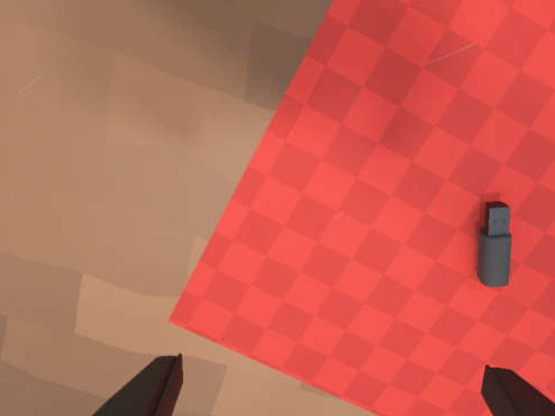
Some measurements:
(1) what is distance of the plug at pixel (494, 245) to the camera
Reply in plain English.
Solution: Depth: 18.5 cm.
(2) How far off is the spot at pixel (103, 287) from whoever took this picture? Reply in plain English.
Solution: The camera is 21.5 cm from the spot at pixel (103, 287).
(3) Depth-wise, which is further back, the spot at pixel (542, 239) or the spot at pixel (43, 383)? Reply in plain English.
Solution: The spot at pixel (43, 383) is further away.
